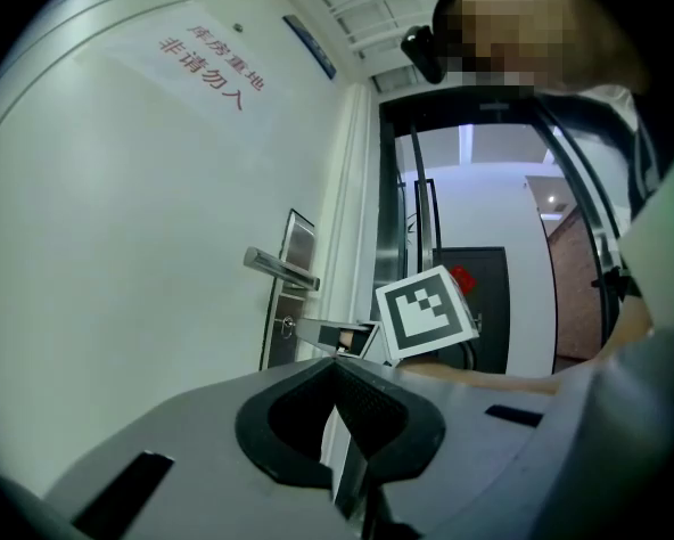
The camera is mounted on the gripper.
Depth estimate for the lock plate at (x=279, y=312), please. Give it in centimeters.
25.7
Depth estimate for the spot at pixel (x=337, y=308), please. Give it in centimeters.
34.6
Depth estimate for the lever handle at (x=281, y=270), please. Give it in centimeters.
19.5
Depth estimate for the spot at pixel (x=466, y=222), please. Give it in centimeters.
296.6
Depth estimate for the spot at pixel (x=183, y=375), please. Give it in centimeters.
13.6
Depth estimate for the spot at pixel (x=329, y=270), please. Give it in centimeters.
34.1
